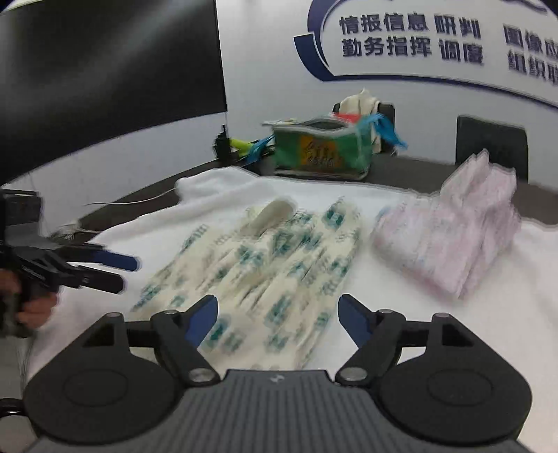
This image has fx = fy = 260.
(1) Is the folded pink garment at x=453, y=236 less than 18 centimeters out from the lens?
1: No 2: Yes
Solution: 1
(2) What's the distance between the folded pink garment at x=453, y=236 and the dark chair at x=491, y=142?
1: 239 centimeters 2: 135 centimeters 3: 422 centimeters 4: 77 centimeters
Solution: 2
(3) Of the two, the dark chair at x=491, y=142 and the surface at x=300, y=14, which one is farther back?
1: the dark chair at x=491, y=142 2: the surface at x=300, y=14
Solution: 2
(4) If I'm looking through this camera, how far away is the surface at x=100, y=336?
1: 2 centimeters 2: 7 centimeters 3: 3 centimeters
Solution: 2
(5) Which is the far one, the surface at x=368, y=172 or the surface at x=159, y=132?
1: the surface at x=368, y=172 2: the surface at x=159, y=132
Solution: 2
